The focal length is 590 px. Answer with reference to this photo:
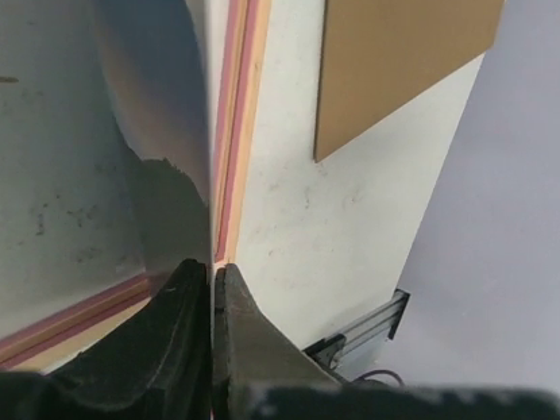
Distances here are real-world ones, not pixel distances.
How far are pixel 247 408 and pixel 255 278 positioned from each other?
565 mm

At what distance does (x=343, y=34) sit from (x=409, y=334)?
650 millimetres

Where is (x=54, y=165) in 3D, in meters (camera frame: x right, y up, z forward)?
(-0.136, 0.027, 0.341)

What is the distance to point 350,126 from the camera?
2.005ft

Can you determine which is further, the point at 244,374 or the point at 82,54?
the point at 82,54

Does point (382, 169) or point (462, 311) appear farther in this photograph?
point (462, 311)

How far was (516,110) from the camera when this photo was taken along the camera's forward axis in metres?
0.883

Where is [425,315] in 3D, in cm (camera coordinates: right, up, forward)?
(24.3, -17.8, 101.1)

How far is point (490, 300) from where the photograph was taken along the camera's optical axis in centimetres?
94.5

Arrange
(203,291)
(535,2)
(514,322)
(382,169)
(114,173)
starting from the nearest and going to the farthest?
(203,291), (114,173), (382,169), (535,2), (514,322)

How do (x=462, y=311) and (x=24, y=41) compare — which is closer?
(x=24, y=41)

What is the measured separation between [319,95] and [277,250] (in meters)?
0.165

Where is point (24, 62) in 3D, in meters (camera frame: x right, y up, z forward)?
(-0.136, 0.078, 0.298)

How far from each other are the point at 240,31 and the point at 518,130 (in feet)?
1.990

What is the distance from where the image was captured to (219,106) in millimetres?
432

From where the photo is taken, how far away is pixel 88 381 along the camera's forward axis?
0.072m

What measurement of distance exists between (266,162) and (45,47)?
0.250 m

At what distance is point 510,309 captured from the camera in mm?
930

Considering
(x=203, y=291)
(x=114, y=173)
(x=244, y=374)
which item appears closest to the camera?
(x=244, y=374)

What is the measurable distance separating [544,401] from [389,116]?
66.5cm

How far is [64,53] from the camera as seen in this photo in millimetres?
315

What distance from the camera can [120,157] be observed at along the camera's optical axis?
0.380 metres

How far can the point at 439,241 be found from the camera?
0.976 meters
